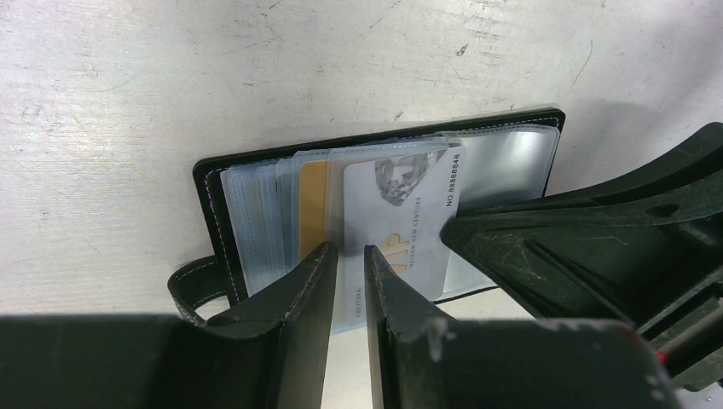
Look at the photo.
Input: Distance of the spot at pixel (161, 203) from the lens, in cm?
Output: 13.0 cm
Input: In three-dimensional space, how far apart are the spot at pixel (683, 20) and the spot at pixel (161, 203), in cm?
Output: 23.8 cm
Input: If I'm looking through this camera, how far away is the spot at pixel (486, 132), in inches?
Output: 6.2 in
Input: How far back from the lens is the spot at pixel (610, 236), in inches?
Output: 5.5 in
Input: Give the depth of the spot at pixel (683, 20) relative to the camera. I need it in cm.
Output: 16.8 cm
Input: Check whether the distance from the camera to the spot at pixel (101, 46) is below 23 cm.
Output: yes
